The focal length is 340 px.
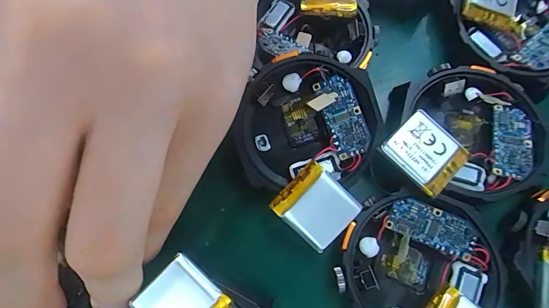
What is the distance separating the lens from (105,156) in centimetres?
7.0

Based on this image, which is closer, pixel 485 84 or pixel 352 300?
pixel 352 300

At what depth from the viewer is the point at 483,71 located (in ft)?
0.414

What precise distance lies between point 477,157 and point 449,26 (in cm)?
5.7

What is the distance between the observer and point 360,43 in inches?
5.23

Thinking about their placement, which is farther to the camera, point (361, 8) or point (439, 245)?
point (361, 8)

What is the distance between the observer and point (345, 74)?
11.6 centimetres

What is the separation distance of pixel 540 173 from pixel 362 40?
0.076 m

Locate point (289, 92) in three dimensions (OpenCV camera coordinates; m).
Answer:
(0.005, -0.021, 0.119)

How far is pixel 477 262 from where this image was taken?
0.109 metres

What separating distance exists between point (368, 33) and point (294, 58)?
0.037 metres

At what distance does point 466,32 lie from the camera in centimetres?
13.4

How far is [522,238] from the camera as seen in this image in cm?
11.1

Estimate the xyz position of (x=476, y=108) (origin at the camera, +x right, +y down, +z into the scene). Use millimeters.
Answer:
(74, -17, 128)

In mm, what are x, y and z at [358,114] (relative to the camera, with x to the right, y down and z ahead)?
(28, -13, 116)

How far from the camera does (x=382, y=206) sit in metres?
0.113

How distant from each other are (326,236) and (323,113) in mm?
41

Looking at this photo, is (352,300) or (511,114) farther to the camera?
(511,114)

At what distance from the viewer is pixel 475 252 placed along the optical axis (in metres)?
0.108

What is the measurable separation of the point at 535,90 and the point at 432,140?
0.049m

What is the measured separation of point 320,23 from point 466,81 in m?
0.058
